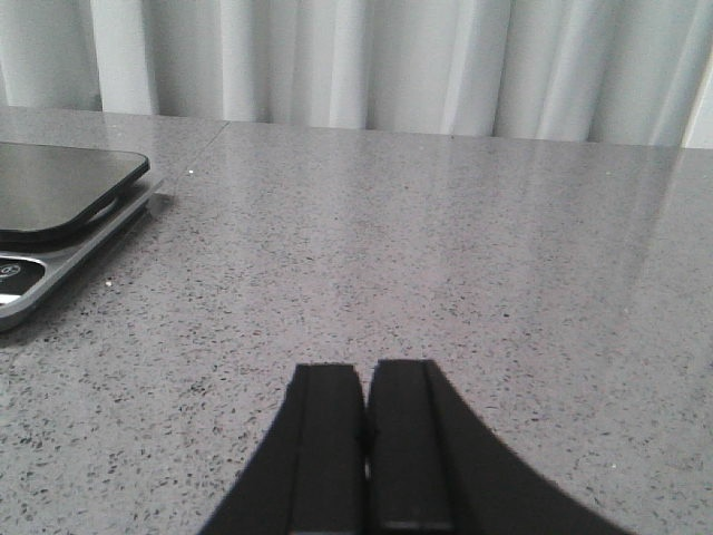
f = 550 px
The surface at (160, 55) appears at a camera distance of 660 millimeters.
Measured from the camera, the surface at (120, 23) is 632 millimeters away.
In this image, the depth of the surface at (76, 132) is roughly 587 millimeters.
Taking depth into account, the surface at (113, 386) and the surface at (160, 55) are 530 millimeters apart.
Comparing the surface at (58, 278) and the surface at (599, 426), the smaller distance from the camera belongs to the surface at (599, 426).
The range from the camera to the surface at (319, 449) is 81 millimeters.
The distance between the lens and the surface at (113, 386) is 239 millimeters.
